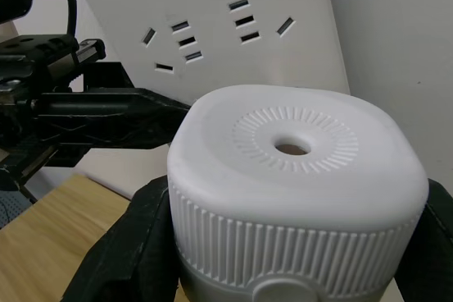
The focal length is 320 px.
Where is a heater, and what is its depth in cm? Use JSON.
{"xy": [293, 202], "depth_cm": 5.9}
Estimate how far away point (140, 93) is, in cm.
13.4
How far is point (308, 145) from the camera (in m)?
0.082
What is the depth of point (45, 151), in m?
0.138
